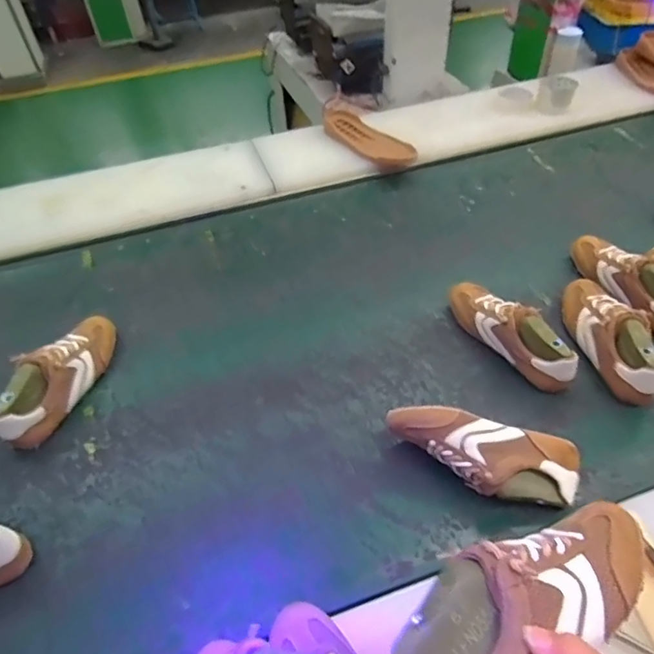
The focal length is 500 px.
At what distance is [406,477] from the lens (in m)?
0.69

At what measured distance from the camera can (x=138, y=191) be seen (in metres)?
1.13

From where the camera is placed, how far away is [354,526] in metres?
0.64

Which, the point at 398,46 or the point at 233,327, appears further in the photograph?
the point at 398,46

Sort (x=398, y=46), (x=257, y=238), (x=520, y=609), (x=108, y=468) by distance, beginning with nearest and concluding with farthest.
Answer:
1. (x=520, y=609)
2. (x=108, y=468)
3. (x=257, y=238)
4. (x=398, y=46)

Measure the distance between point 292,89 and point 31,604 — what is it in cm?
174.5

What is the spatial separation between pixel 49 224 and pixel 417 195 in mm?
816

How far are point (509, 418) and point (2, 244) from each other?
1.07 meters

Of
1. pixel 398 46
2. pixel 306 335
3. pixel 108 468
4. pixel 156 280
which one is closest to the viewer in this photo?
pixel 108 468

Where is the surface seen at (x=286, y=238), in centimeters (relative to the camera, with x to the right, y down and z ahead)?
(-8.8, -19.0, 107.9)

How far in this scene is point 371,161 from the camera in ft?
3.97

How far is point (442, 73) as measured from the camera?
1.44 meters

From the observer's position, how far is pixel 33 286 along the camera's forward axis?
3.273 ft

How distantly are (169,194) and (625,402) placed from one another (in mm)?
978

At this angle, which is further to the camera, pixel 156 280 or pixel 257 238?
pixel 257 238

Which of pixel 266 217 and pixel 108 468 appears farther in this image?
pixel 266 217

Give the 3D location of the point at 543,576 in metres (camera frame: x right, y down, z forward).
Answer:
(0.154, 0.178, 0.360)

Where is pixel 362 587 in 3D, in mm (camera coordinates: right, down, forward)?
(42, 307, 595)

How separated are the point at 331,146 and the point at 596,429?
87.4 cm

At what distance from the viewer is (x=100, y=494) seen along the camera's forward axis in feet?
2.27

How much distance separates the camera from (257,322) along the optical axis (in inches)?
35.09

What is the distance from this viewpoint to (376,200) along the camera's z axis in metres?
1.13

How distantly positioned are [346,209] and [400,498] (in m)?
0.67
